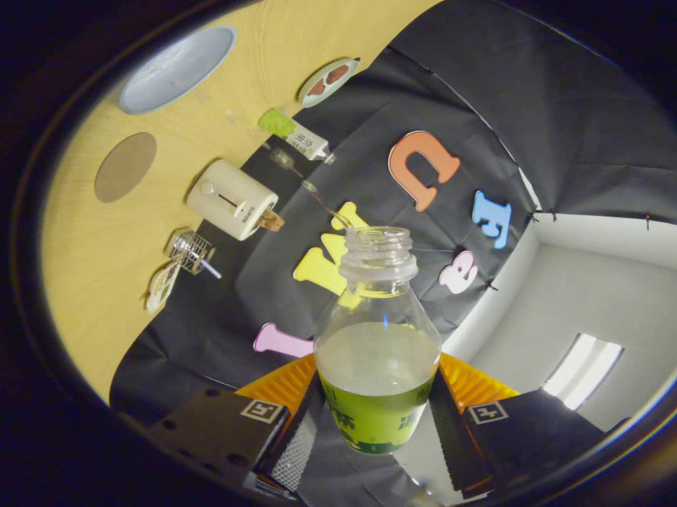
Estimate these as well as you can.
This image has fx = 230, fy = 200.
Q1. Need to know how much deeper the spot at pixel (547, 353) is than the spot at pixel (326, 244). Answer in centimetres. Just the number.
A1. 15.5

Q2. Which one's further back, the uncapped bottle at (376, 338) or the toaster at (231, 199)?
A2. toaster

Q3. How far does the spot at pixel (474, 114) lie from the point of view of this shot in centimetres? Just the number.
A3. 71.9

Q4. the depth at the spot at pixel (529, 285) in centimetres? Just the number.
A4. 141.4

Q5. Between the toaster at (231, 199) and the uncapped bottle at (376, 338), how far is it in centimetres? Just the number.
A5. 41.4

Q6. Of the two, the spot at pixel (527, 388) and the spot at pixel (346, 333), which one is farther back?
A6. spot at pixel (527, 388)

